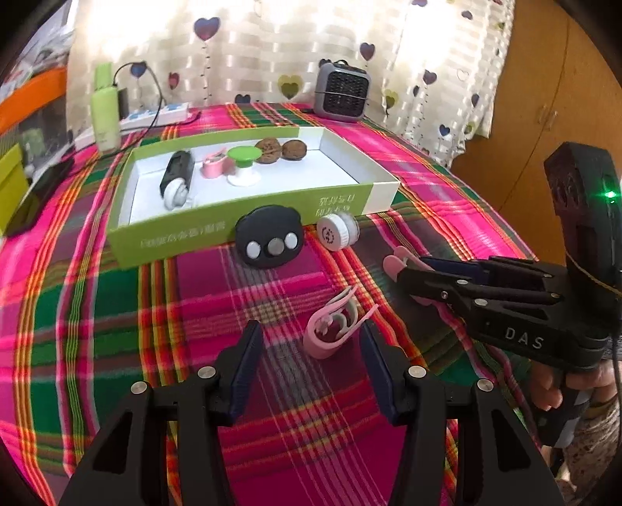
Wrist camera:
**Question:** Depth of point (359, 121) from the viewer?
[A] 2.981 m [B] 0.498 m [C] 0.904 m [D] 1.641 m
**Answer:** [B]

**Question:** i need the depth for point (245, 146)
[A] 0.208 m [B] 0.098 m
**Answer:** [A]

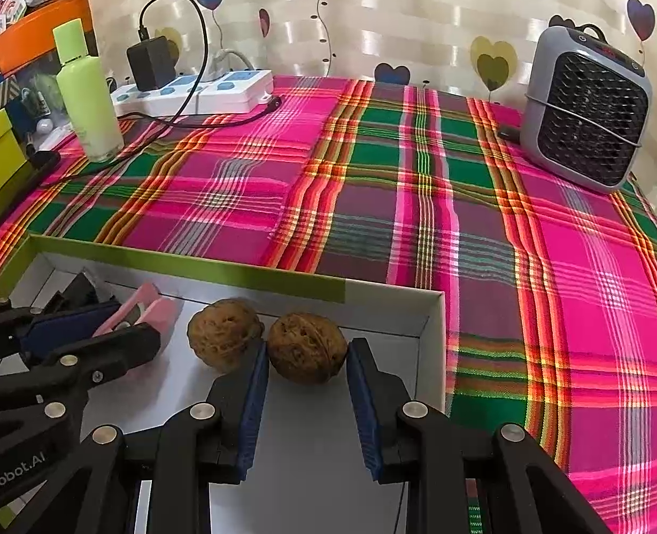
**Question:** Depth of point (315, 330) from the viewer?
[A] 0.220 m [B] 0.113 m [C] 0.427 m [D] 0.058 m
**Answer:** [B]

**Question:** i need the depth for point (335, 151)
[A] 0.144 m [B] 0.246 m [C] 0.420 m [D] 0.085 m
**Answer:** [B]

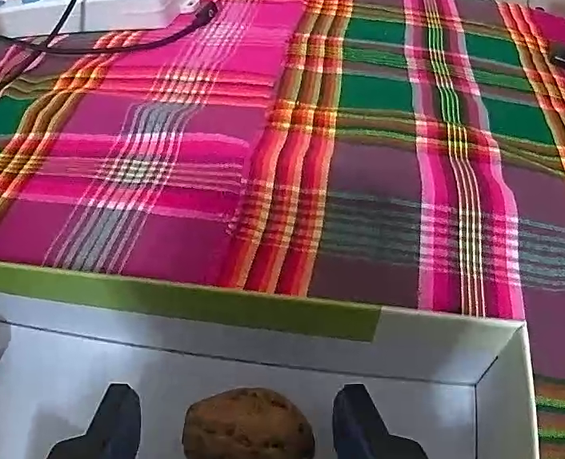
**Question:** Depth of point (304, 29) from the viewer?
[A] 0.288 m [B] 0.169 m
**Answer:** [A]

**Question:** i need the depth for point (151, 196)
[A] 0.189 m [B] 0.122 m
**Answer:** [A]

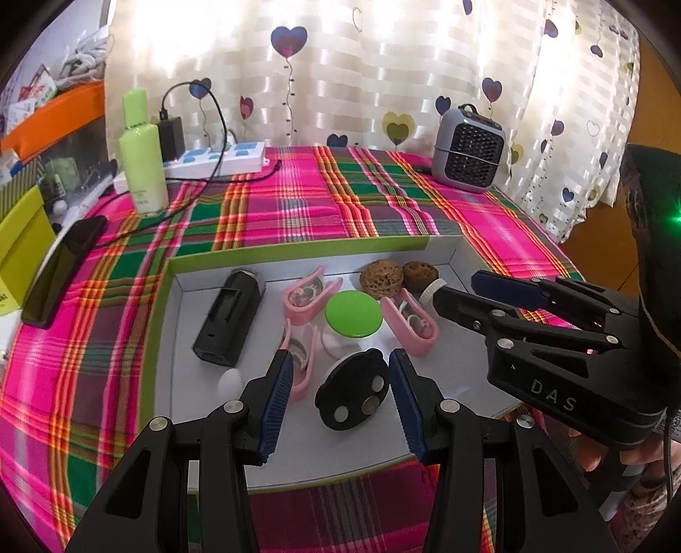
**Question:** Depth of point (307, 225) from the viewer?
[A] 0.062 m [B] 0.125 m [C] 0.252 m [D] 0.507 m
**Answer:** [C]

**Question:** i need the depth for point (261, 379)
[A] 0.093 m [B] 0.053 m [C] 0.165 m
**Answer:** [A]

